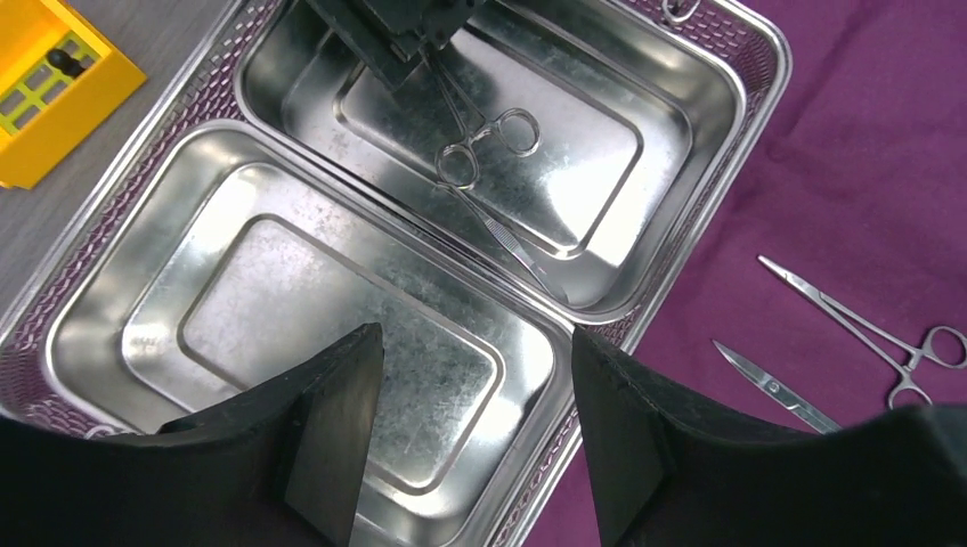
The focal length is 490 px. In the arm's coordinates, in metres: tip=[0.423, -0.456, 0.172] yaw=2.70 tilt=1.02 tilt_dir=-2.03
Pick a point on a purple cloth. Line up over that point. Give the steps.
Purple cloth: pixel (844, 204)
Going straight down, the gripper lands at: (473, 342)
Error right in the picture: about 0.232 m
Error up in the picture: about 0.085 m
Picture right, in the arm's axes = (cos(yaw), sin(yaw)) = (cos(2.70), sin(2.70)) = (-0.904, 0.427)
Picture up, in the arm's axes = (-sin(yaw), cos(yaw)) = (-0.427, -0.904)
Move = error right * picture right + error up * picture up = 0.232 * (-0.904, 0.427) + 0.085 * (-0.427, -0.904) = (-0.246, 0.022) m
Target = tip + move = (0.423, -0.456) + (-0.246, 0.022) = (0.177, -0.434) m
Distance to move = sqrt((-0.246)^2 + 0.022^2) = 0.247 m
Lined up already (within 0.02 m)? 0.247 >= 0.02, so no
